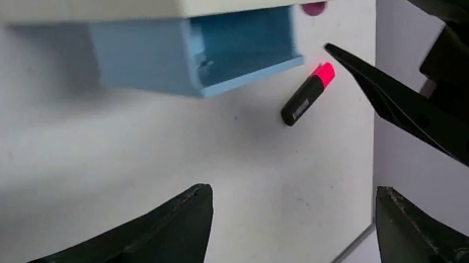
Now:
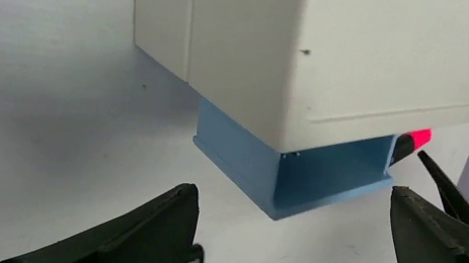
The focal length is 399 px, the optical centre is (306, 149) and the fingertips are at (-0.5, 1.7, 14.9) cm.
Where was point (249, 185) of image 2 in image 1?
[169, 80]
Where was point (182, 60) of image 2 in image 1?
out of view
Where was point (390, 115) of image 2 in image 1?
out of view
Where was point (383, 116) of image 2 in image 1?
out of view
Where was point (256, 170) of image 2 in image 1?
[169, 57]
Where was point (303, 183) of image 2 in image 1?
[221, 67]
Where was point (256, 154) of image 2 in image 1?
[163, 41]
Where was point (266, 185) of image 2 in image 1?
[184, 65]
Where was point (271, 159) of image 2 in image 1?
[178, 33]
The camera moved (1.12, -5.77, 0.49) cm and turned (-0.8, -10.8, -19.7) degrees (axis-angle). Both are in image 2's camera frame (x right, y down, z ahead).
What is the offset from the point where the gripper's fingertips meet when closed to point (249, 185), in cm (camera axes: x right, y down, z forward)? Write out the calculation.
Same point in image 1: (169, 80)
Lens distortion: small
With the camera's turn undone = (169, 80) rotated by (0.8, 10.8, 19.7) degrees = (278, 49)
Disparity in y = 49 − 185 = -136 px
Pixels from centre = 49 − 149 = -100 px
Depth = (focal length × move down − pixels from centre × move ahead) / disparity = (399 × (-5.77) − (-100) × 0.49) / (-136) = (-2302.23 − (-49)) / (-136) = -2253.23 / (-136) = 16.6 cm
Right of the camera = (x − centre x) × depth / focal length = (249 − 306) × 16.6 / 399 = -2.4 cm
Down from the camera = (y − centre y) × depth / focal length = (185 − 149) × 16.6 / 399 = 1.5 cm
From the fingertips = (right, down, depth) − fingertips = (-2.4, 1.5, 16.6) − (-0.5, 1.7, 14.9) = (-1.9, -0.2, 1.7) cm
Between the fingers? maybe
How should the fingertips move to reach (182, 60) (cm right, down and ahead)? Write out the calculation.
Same point in image 1: out of view, so can't triangulate
Depth ≈ 19.6 cm
Right of the camera = (x − centre x) × depth / focal length = (182 − 306) × 19.6 / 399 = -6.1 cm
Down from the camera = (y − centre y) × depth / focal length = (60 − 149) × 19.6 / 399 = -4.4 cm
From the fingertips = (right, down, depth) − fingertips = (-6.1, -4.4, 19.6) − (-0.5, 1.7, 14.9) = (-5.6, -6.1, 4.7) cm
Between the fingers? no
